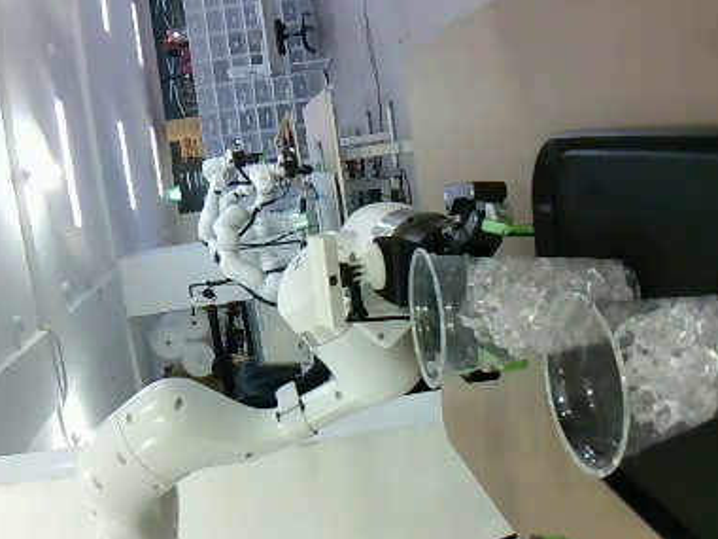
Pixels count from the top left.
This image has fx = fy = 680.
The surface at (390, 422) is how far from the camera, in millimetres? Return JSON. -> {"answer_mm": 1948}
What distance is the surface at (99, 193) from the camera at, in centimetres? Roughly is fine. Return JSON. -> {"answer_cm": 545}
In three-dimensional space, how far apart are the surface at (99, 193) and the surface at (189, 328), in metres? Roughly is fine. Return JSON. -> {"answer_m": 1.47}
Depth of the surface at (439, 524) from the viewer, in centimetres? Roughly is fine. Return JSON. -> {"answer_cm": 197}
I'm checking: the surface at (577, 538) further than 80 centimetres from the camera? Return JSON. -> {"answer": false}
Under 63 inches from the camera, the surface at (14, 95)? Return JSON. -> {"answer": false}
